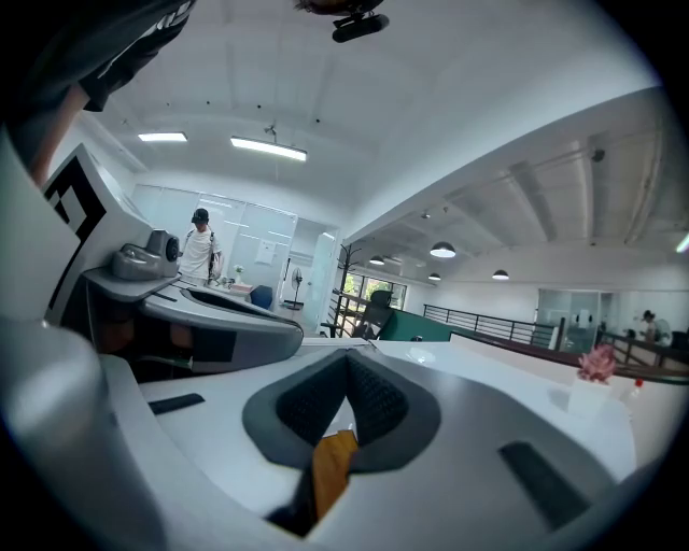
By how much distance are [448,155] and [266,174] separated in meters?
3.37

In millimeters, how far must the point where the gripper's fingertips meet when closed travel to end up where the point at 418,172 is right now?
1886

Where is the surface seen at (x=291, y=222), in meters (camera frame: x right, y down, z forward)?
(-1.140, -1.054, 3.199)

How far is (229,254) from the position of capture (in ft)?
9.53

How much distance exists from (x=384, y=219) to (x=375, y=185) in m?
0.82

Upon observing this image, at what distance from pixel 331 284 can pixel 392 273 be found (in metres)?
2.78

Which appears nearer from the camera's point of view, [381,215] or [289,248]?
[381,215]

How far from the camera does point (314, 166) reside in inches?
121.68

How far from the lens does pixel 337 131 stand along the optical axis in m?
2.29

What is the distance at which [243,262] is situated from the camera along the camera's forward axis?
2.99 meters

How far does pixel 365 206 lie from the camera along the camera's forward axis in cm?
275.0

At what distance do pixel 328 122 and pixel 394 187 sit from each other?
1.69 metres

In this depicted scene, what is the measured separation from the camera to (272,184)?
9.921 feet

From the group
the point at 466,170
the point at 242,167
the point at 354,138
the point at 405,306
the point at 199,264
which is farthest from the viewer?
the point at 405,306

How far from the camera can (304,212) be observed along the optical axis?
3247 mm

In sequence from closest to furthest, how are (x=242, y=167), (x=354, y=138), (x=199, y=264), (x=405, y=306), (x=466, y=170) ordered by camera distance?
(x=466, y=170)
(x=199, y=264)
(x=354, y=138)
(x=242, y=167)
(x=405, y=306)

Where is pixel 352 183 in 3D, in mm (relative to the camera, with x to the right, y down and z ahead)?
(147, -2053, 3451)

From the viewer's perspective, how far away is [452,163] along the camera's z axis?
3.325ft

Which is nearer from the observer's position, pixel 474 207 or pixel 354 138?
pixel 354 138

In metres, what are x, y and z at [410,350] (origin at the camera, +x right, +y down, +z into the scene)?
(0.136, 0.164, 0.312)

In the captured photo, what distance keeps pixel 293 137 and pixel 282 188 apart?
1.06 m

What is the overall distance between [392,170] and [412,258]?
12.328 ft

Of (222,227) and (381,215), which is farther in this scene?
(222,227)

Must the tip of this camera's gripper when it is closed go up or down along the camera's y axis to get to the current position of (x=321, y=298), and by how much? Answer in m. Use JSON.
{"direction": "down", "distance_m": 0.472}

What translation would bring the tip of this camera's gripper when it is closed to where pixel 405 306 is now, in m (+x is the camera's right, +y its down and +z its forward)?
(2.155, 1.158, 5.539)

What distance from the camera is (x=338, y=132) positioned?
2.31m

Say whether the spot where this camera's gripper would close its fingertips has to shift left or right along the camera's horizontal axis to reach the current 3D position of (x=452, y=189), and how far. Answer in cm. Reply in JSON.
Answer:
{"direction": "right", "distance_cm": 94.9}
